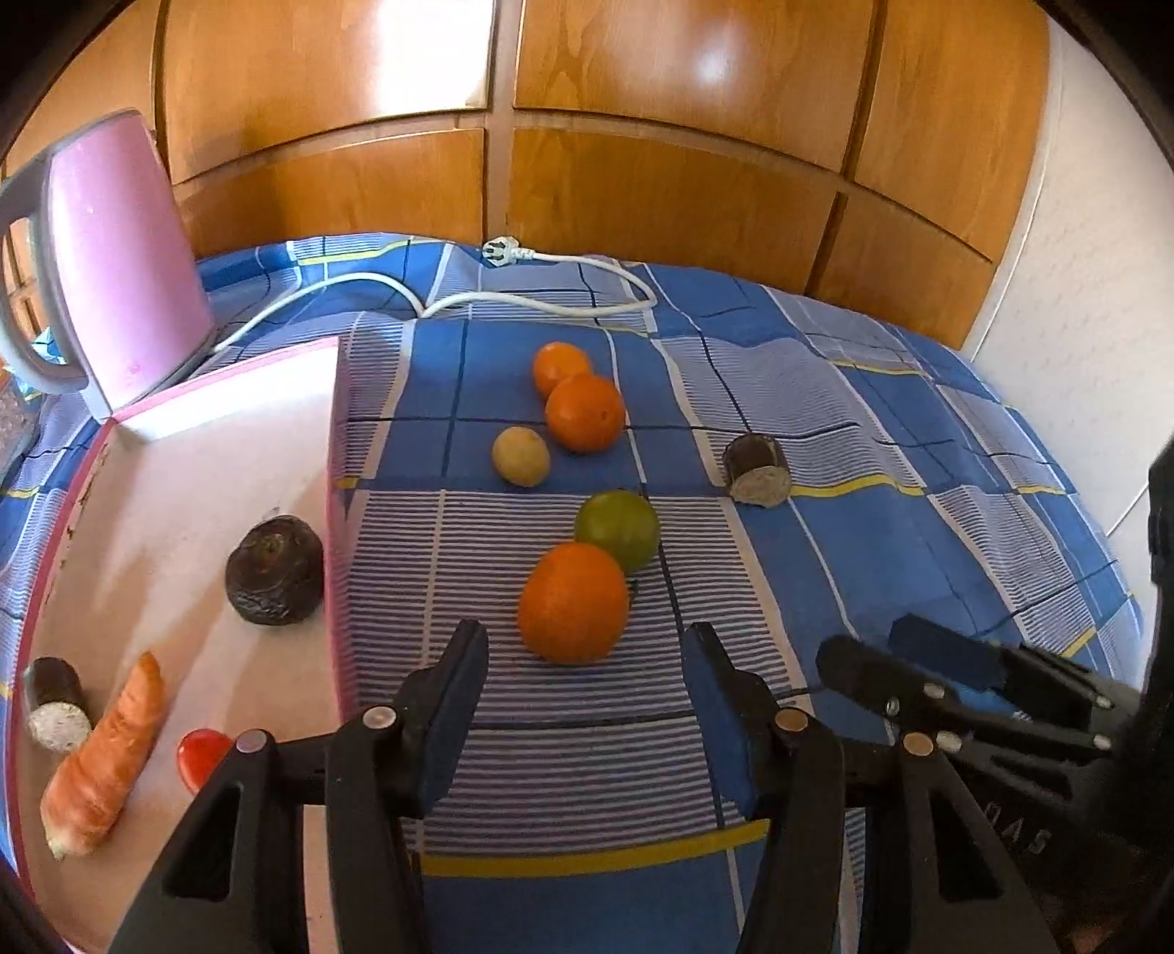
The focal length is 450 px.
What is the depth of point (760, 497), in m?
0.208
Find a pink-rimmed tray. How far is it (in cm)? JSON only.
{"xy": [220, 456], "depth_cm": 18.9}
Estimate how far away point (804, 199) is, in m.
0.377
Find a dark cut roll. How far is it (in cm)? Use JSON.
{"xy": [758, 469], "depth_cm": 19.8}
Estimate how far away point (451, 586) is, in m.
0.164
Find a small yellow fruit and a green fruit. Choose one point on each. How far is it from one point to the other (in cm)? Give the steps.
Small yellow fruit: at (519, 456), depth ≈ 19.5 cm
Green fruit: at (617, 530), depth ≈ 16.3 cm
Difference in the image plane ≈ 5.0 cm
Depth difference = 19.5 − 16.3 = 3.2 cm
Straight-line distance = √(difference in the image plane² + depth difference²) = √(5.0² + 3.2²) = 5.9 cm
